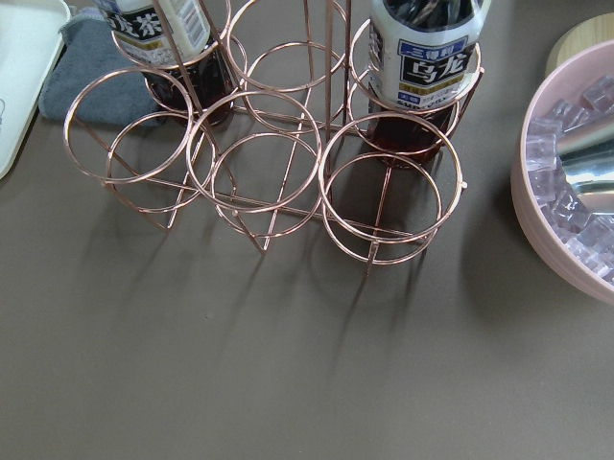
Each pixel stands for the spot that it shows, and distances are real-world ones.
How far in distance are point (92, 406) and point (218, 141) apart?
24.8 cm

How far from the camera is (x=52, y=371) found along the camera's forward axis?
36.1 cm

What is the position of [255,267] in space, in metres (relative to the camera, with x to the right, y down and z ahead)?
(-0.045, 0.033, 0.377)

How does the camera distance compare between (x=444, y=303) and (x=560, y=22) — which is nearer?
(x=444, y=303)

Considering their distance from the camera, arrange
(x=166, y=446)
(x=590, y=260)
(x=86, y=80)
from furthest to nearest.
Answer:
(x=86, y=80) → (x=166, y=446) → (x=590, y=260)

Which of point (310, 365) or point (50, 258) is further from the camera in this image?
point (50, 258)

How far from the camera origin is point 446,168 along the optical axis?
0.393 metres

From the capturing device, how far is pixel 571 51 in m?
0.405

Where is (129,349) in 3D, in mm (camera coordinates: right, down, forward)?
(-147, 99, 363)

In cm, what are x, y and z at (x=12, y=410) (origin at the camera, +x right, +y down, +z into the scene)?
(-23.7, 14.6, 35.4)

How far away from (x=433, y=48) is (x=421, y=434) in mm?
269

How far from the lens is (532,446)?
32.5 cm

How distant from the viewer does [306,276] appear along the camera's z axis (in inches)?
14.64

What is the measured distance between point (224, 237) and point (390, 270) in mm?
145

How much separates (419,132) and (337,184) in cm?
9.7

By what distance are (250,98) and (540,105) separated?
9.89 inches

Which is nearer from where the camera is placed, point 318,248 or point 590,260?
point 590,260

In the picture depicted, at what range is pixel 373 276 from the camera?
14.51 inches

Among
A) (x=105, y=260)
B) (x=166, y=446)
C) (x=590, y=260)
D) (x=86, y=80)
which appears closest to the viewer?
(x=590, y=260)

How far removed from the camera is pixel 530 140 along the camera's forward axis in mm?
315

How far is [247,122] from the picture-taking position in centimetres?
41.9

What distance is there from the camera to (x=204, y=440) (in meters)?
0.339

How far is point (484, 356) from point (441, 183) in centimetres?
14.7
